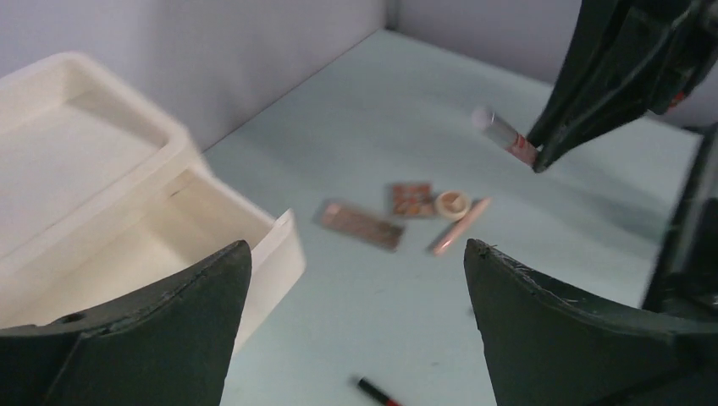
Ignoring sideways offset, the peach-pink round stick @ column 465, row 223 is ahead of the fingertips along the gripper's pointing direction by 238 mm.
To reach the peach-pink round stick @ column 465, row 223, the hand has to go right.
